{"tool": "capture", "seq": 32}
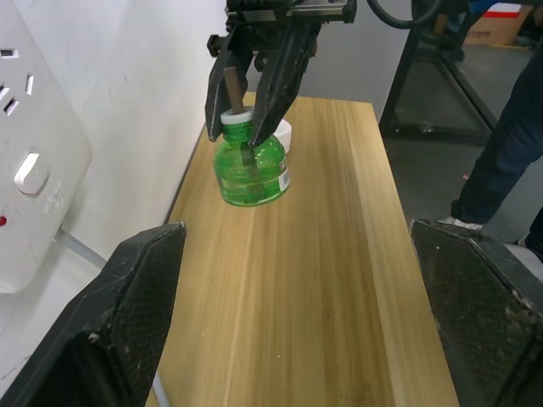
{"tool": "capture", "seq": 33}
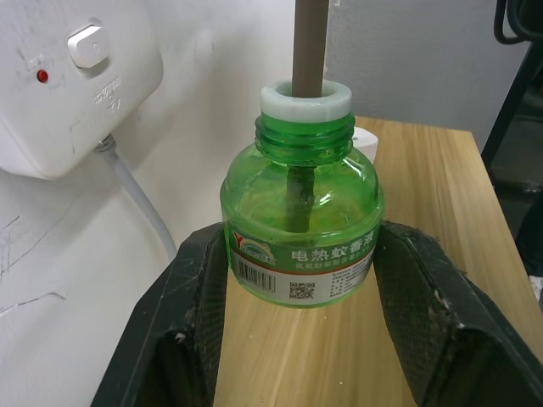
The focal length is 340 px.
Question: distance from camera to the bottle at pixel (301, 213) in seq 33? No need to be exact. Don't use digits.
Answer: eight centimetres

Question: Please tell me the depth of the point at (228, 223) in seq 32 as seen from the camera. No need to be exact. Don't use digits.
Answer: forty centimetres

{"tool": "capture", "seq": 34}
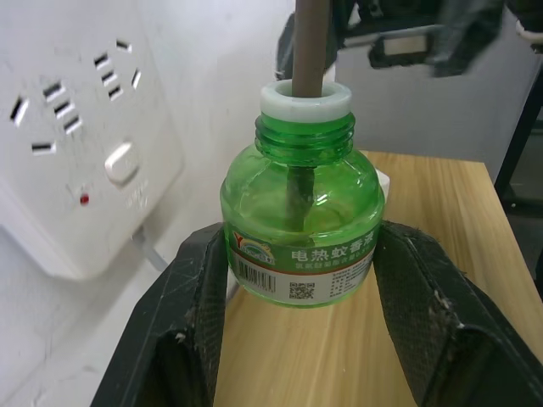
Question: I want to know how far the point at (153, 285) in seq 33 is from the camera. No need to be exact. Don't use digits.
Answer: seven centimetres

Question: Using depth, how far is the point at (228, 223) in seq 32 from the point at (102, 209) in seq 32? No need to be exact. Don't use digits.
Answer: seventeen centimetres

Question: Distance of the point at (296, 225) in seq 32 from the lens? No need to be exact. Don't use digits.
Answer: forty centimetres

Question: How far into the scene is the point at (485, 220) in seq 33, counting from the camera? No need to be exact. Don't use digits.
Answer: thirty-seven centimetres

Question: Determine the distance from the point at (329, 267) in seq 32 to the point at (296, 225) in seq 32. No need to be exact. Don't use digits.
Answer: seven centimetres

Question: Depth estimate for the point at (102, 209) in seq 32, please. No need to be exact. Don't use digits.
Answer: twenty-six centimetres

